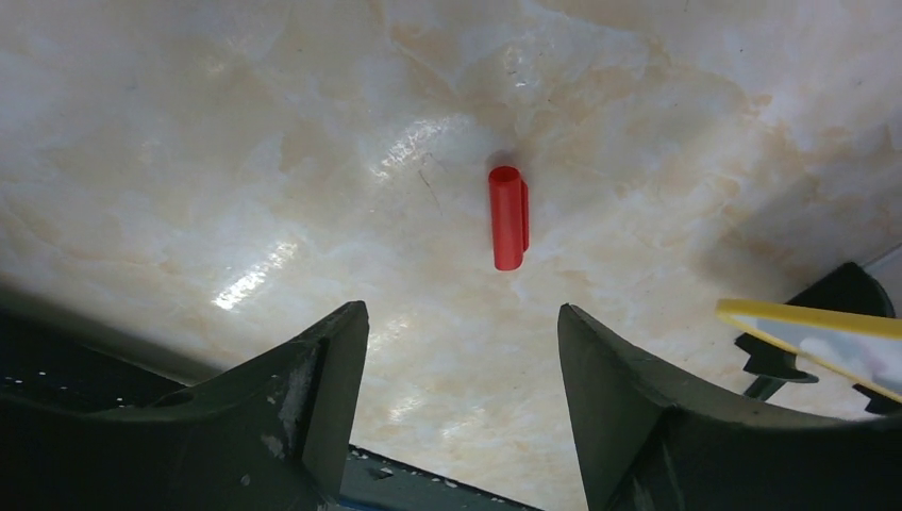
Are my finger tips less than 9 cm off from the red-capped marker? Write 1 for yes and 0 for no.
1
